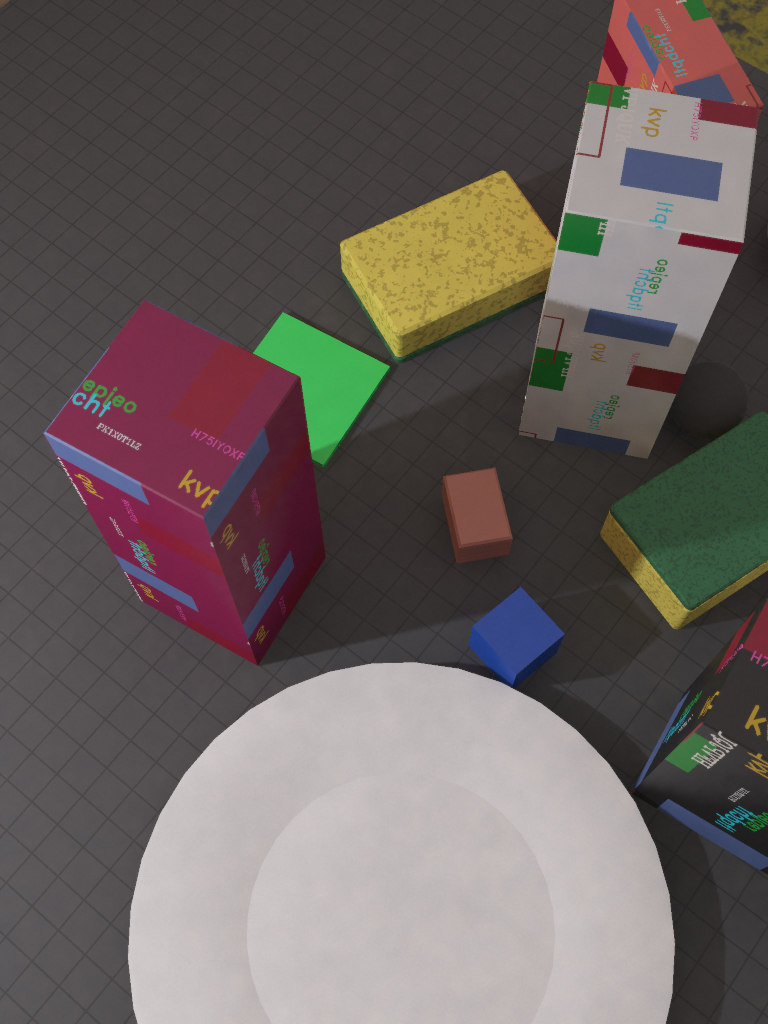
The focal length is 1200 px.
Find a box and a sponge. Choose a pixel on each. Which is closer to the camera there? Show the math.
Box: pixel (637, 263), depth ~ 51.4 cm
Sponge: pixel (449, 265), depth ~ 68.5 cm
Depths: 51.4 < 68.5
Closer: box
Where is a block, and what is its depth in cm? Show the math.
Position in the image: (515, 638)
Opposite edges: (491, 611), (540, 666)
Size in pixels = sqrt((540 - 491)**2 + (666 - 611)**2) = 74 px
True size ~ 3.8 cm
Distance = focal length * true size / size in pixels = 1200 * 3.8 / 74 = 61.6 cm
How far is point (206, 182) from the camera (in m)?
0.751
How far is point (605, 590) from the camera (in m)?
0.641
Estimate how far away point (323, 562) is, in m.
0.649
